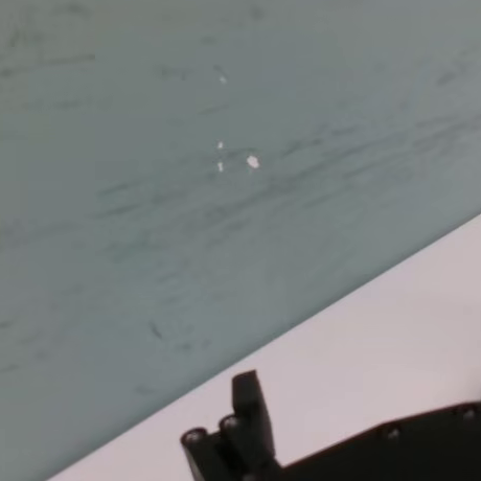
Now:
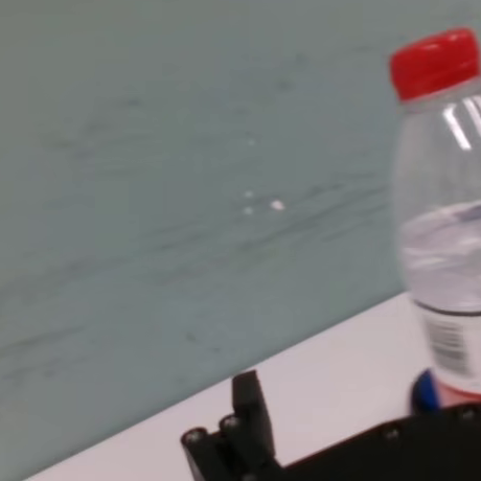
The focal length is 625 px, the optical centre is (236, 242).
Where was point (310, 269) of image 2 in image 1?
[291, 241]
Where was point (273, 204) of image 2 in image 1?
[248, 160]
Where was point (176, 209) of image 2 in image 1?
[135, 162]
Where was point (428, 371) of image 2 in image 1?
out of view
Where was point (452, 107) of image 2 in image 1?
out of view
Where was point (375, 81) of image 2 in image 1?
[351, 18]
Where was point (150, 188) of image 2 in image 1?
[101, 132]
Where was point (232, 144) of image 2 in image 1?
[201, 81]
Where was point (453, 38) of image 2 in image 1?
out of view
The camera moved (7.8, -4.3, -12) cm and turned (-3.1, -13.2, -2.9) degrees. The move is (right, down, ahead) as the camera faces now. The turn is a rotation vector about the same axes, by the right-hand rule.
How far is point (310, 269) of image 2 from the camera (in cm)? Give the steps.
Match in image 1: (291, 241)
Lens distortion: small
With the camera's turn undone = (291, 241) rotated by (3.1, 13.2, 2.9) degrees = (443, 213)
Shift in x = 443 - 310 = 133 px
Pixels from centre = 443 - 236 = 207 px
Depth = (focal length × move right - pixels from centre × move ahead) / shift = (625 × 7.8 - 207 × (-12)) / 133 = (4875 - (-2484)) / 133 = 7359 / 133 = 55.3 cm
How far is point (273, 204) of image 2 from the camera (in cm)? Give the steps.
Match in image 1: (248, 160)
Lens distortion: small
With the camera's turn undone = (248, 160) rotated by (3.1, 13.2, 2.9) degrees = (401, 126)
Shift in x = 401 - 273 = 128 px
Pixels from centre = 401 - 236 = 165 px
Depth = (focal length × move right - pixels from centre × move ahead) / shift = (625 × 7.8 - 165 × (-12)) / 128 = (4875 - (-1980)) / 128 = 6855 / 128 = 53.6 cm
